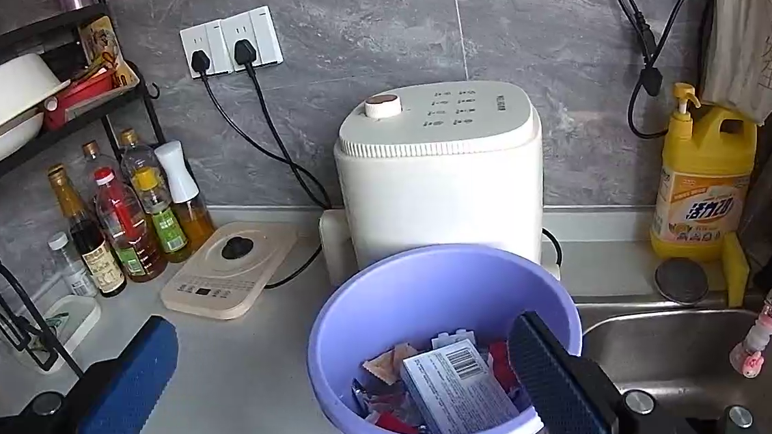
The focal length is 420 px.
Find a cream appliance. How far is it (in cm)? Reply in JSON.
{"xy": [434, 163], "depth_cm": 33.6}
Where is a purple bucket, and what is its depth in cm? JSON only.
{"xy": [415, 296], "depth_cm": 37.2}
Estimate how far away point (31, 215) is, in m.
0.633
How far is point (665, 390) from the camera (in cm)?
41.6
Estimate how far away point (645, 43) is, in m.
0.384
